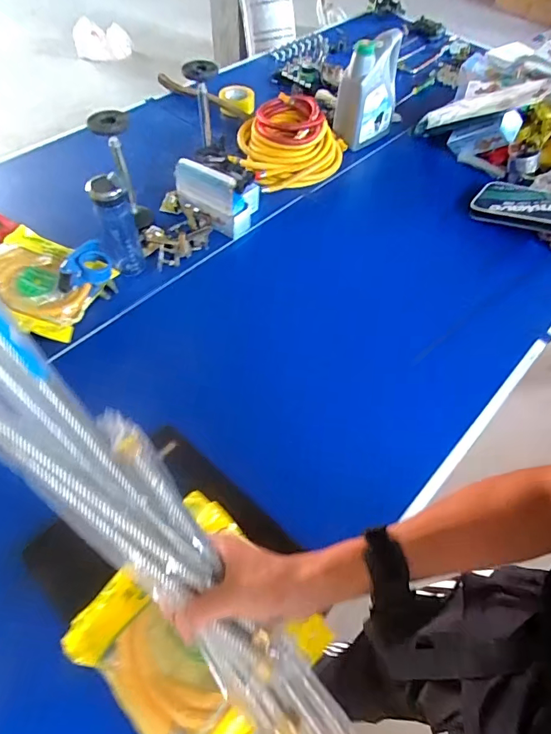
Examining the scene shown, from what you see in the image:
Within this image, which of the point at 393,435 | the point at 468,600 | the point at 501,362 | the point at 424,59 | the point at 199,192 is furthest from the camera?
the point at 424,59

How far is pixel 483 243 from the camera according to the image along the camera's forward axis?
50.67 inches

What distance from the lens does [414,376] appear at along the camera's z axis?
1.45 metres

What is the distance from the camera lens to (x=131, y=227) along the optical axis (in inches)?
41.52

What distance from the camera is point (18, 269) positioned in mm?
989

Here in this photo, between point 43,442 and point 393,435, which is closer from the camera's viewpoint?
point 43,442

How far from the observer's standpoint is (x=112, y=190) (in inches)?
35.51

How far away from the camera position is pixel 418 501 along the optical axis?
816 mm

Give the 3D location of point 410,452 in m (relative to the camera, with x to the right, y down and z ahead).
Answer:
(0.450, 0.285, 1.441)

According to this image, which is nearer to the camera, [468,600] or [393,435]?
[468,600]

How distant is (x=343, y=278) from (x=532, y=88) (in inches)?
30.32

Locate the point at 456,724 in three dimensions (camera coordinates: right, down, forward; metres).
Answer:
(0.207, 0.409, 0.493)

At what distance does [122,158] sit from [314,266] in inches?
24.18

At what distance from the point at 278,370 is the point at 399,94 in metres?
1.43

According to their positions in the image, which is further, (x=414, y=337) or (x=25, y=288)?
(x=414, y=337)

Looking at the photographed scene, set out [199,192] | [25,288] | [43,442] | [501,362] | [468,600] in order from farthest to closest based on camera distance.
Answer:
[501,362] > [199,192] > [25,288] > [468,600] > [43,442]

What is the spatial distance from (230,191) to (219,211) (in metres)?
0.07

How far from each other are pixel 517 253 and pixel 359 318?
0.49 metres

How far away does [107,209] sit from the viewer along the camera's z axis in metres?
0.96

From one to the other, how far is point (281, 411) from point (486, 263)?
777 millimetres

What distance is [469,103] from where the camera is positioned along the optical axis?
140.8cm

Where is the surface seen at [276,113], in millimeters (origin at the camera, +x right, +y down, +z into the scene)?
(3, -822, 1396)

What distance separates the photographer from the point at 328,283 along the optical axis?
1392mm
